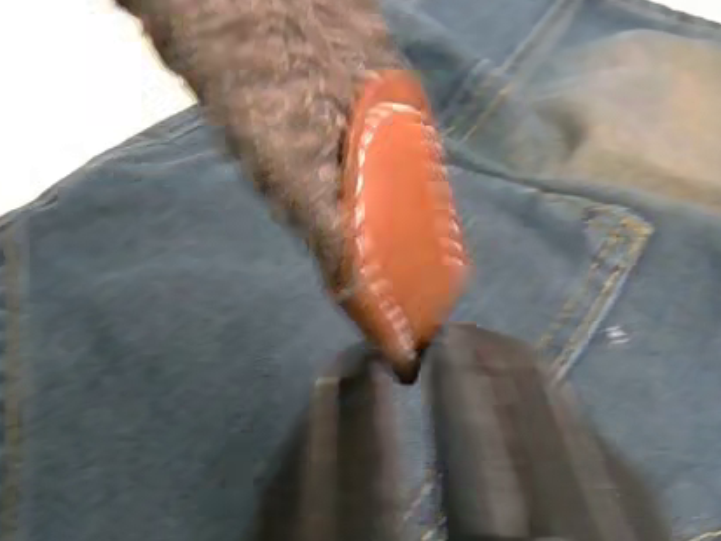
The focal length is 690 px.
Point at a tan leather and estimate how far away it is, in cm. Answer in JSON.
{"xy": [405, 271], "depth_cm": 8.6}
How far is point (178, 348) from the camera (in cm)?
17.5
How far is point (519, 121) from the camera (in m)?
0.25
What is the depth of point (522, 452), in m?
0.07
